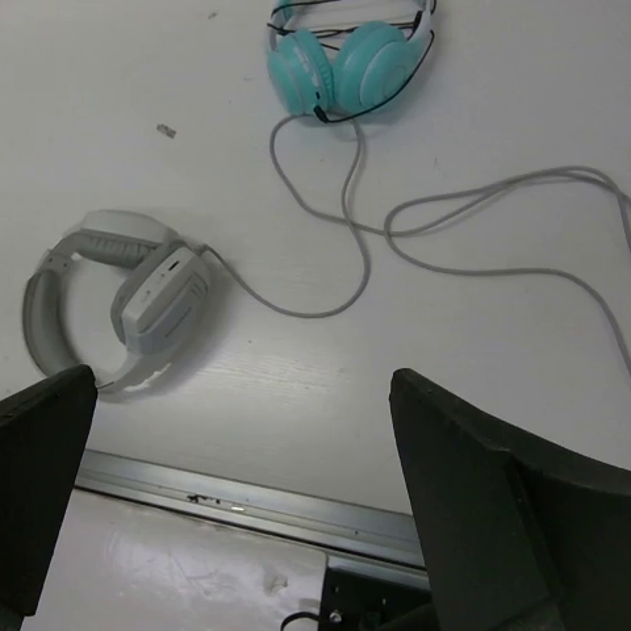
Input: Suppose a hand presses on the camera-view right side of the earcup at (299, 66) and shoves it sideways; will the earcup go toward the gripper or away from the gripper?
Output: toward the gripper
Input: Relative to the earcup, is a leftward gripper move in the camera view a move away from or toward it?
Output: away from
